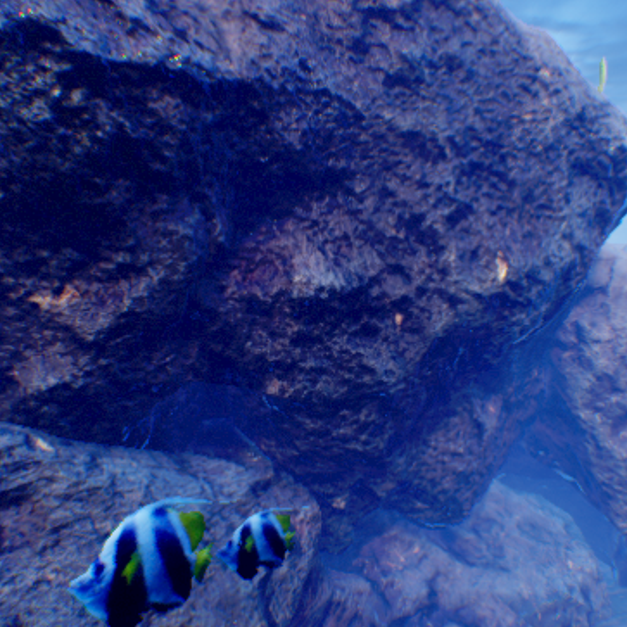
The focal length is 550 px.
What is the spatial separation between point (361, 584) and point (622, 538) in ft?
16.8

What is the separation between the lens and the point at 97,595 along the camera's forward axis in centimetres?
210

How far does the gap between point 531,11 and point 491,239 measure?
12648 mm

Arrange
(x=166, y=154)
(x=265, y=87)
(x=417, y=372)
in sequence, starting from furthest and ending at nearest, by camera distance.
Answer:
(x=417, y=372), (x=265, y=87), (x=166, y=154)

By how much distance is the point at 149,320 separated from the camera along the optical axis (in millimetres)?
3858

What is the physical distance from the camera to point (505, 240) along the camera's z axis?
16.3 ft

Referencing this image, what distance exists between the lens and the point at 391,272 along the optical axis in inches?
183

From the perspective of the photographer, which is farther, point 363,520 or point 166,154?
point 363,520

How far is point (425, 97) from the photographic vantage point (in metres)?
4.59

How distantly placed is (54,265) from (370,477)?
12.1ft

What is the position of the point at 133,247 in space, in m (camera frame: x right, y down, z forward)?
(-1.16, -0.42, 3.67)

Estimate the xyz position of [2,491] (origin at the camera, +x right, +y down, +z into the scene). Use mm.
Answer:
(-1909, 1106, 3405)

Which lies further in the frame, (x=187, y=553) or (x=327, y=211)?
(x=327, y=211)

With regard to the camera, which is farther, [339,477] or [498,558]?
[498,558]

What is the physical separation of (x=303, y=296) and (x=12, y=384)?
6.88ft

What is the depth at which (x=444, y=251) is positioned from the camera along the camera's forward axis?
478 cm

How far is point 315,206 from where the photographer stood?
4476mm

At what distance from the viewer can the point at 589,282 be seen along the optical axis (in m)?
7.37

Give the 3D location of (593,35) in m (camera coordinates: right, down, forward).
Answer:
(7.76, -7.63, 15.49)

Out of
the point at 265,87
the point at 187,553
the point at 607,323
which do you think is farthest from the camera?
the point at 607,323

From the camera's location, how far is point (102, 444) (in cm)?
424

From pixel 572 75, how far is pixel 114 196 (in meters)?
4.32

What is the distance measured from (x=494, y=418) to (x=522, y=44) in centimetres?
414
